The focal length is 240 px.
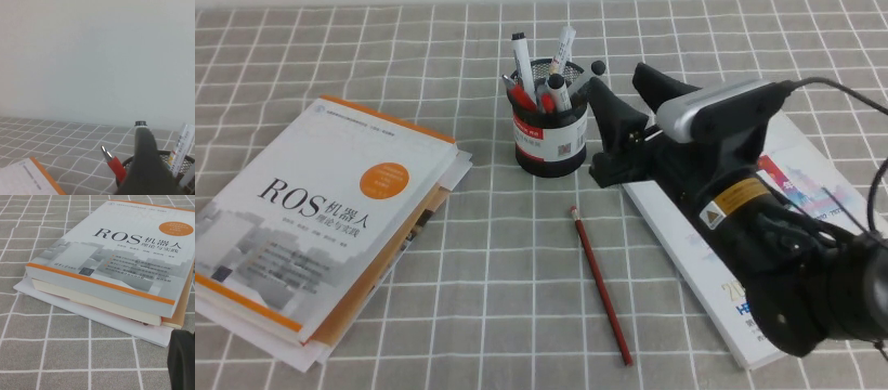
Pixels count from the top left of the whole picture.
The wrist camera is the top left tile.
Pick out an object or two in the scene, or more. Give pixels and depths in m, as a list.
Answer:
- metal clip [113, 164]: 0.240 m

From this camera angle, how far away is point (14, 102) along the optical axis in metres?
0.81

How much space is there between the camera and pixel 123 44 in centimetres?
55.4

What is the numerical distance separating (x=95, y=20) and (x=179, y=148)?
38.5 centimetres

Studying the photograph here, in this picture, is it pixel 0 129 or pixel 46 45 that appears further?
pixel 0 129

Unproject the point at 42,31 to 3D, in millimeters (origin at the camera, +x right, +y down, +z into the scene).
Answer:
(-144, -172, 648)

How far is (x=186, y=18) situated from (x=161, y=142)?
0.849 feet

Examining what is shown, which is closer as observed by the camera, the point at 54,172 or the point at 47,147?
the point at 54,172

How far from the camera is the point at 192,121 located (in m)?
0.54

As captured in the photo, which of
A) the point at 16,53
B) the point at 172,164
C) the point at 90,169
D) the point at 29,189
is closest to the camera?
the point at 172,164

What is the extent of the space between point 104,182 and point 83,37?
343 millimetres

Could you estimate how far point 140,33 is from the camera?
1.723 ft

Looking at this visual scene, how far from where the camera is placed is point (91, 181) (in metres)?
0.43

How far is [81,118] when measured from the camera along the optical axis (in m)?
0.70

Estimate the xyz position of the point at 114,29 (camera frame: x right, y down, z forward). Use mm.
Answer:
(38, -151, 551)

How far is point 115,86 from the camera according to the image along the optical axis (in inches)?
23.88

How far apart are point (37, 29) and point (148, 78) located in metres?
0.32

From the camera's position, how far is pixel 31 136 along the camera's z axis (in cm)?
66.0
